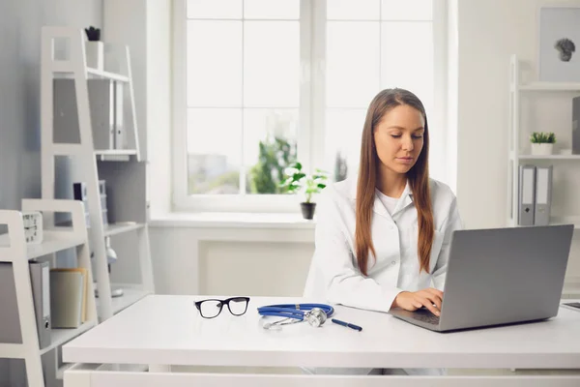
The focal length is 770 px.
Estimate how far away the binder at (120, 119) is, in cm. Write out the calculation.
Endpoints: (119, 81), (119, 149)
True span ≈ 29.6 cm
Span in pixels = 149 - 81 = 68 px
Distance = focal length · true span / span in pixels = 770 · 29.6 / 68 = 335.2 cm
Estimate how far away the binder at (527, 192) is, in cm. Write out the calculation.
Endpoints: (528, 165), (526, 226)
True span ≈ 28.2 cm
Span in pixels = √((528 - 526)² + (226 - 165)²) = 61 px
Distance = focal length · true span / span in pixels = 770 · 28.2 / 61 = 356.0 cm
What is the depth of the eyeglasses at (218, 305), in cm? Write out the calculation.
Endpoints: (194, 305), (249, 300)
True span ≈ 14.2 cm
Span in pixels = √((249 - 194)² + (305 - 300)²) = 55 px
Distance = focal length · true span / span in pixels = 770 · 14.2 / 55 = 198.8 cm
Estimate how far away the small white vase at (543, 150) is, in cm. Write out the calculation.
Endpoints: (531, 149), (553, 149)
True span ≈ 10.5 cm
Span in pixels = 553 - 531 = 22 px
Distance = focal length · true span / span in pixels = 770 · 10.5 / 22 = 367.5 cm
